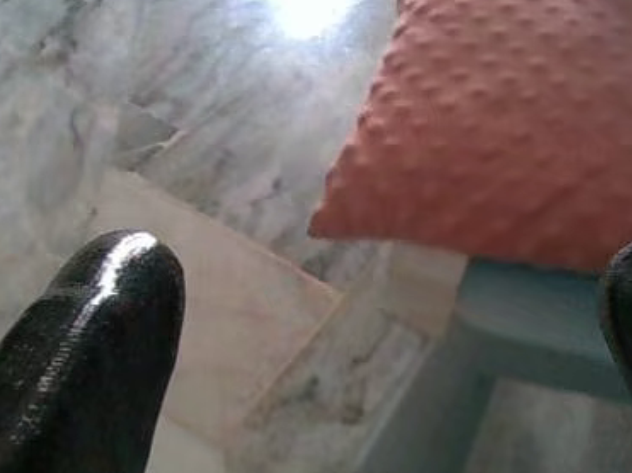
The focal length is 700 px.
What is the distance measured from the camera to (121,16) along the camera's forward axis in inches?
43.05

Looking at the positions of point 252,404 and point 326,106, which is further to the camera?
point 326,106

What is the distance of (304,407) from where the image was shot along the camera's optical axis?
0.67 m

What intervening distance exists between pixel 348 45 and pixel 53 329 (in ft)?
3.37

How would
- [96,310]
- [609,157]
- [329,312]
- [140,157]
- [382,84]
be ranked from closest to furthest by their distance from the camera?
[96,310]
[609,157]
[382,84]
[329,312]
[140,157]

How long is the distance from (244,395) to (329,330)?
0.11 m

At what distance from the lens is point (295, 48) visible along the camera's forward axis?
104.5cm

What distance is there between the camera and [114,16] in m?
1.09

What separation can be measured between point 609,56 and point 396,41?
0.446 ft

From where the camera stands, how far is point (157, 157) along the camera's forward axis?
885 millimetres

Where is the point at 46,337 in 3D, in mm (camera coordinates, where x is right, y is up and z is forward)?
(-28, -11, 74)

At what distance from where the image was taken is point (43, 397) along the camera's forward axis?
0.214 feet

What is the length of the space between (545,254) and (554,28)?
14.9cm

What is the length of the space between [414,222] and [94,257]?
0.995 feet

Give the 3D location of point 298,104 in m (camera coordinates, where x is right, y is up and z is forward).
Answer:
(-0.023, 0.183, 0.958)

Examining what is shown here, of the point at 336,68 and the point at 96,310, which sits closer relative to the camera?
the point at 96,310

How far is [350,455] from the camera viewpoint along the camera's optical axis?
636mm

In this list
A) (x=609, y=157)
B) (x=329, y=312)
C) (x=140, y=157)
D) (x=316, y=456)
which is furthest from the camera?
(x=140, y=157)

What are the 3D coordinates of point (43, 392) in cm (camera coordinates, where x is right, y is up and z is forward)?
(-2.5, -1.4, 6.6)

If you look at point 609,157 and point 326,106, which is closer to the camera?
point 609,157

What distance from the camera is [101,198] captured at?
0.84 meters

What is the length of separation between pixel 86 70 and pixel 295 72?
29.7 centimetres

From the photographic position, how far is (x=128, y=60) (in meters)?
1.01
